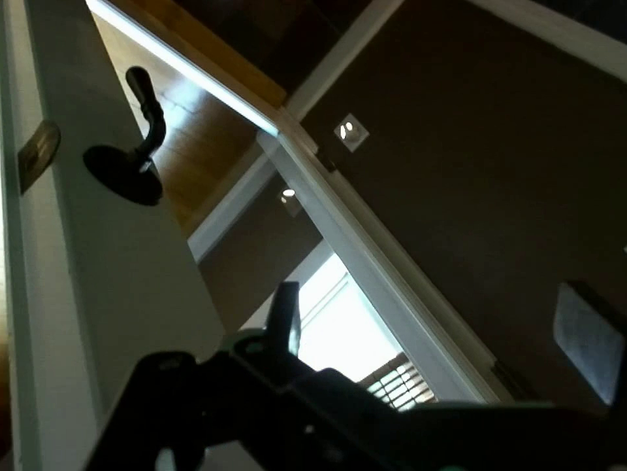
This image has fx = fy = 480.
camera-to-spot at pixel (22,209) distance	328mm
camera-to-spot at pixel (51,202) distance	305mm
camera-to-spot at pixel (449,297) distance	949mm
camera-to-spot at pixel (466,28) distance	1118mm
camera-to-spot at pixel (379,46) distance	1285mm
camera-to-spot at pixel (325,93) distance	1365mm
